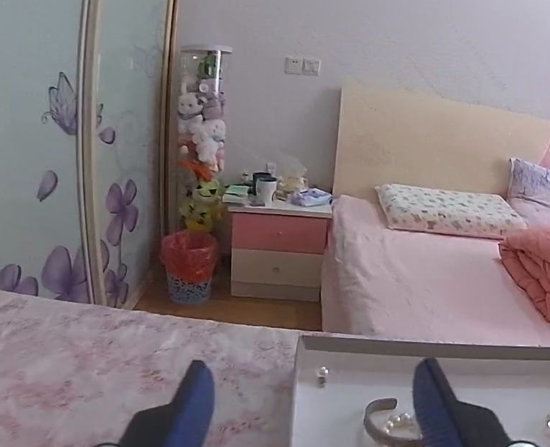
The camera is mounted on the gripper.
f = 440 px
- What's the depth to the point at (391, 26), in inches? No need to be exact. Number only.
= 81
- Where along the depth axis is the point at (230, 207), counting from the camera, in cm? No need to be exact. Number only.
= 198
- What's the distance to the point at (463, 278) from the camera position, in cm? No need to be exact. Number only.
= 138
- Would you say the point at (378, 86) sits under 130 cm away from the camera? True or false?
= False
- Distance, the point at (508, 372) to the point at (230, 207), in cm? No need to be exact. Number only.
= 167
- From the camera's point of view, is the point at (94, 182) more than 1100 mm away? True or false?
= True
